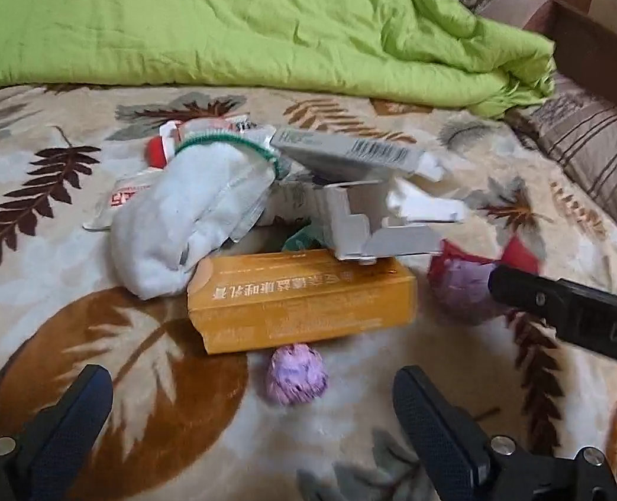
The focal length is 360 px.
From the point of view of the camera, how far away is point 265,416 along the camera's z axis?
15.4cm

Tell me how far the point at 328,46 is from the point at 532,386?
48.5 cm

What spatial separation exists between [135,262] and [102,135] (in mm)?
205

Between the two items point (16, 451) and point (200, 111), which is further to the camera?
point (200, 111)

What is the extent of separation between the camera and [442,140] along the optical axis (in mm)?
455

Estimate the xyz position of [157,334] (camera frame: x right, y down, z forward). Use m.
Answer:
(-0.077, 0.043, 0.172)

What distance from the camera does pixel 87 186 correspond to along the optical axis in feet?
0.79

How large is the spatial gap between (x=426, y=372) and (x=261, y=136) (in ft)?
0.63

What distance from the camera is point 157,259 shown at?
17.2cm

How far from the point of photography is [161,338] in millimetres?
171

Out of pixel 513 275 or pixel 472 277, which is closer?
pixel 513 275

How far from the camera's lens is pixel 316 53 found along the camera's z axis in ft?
1.50

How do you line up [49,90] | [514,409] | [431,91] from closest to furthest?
[514,409]
[49,90]
[431,91]

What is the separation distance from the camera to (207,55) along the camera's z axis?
398 mm

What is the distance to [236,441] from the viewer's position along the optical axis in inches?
5.57

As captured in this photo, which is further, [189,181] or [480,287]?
[480,287]

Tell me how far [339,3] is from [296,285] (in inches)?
22.13

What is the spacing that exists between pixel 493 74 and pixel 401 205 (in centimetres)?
60.1

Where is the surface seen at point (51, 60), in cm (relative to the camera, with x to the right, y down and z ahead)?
(-31.3, -25.1, 32.9)

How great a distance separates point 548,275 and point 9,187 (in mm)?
476

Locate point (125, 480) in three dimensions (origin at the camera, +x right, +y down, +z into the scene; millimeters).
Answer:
(-72, 95, 114)

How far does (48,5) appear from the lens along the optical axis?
308 mm

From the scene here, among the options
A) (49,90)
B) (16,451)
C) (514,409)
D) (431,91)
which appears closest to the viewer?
(16,451)
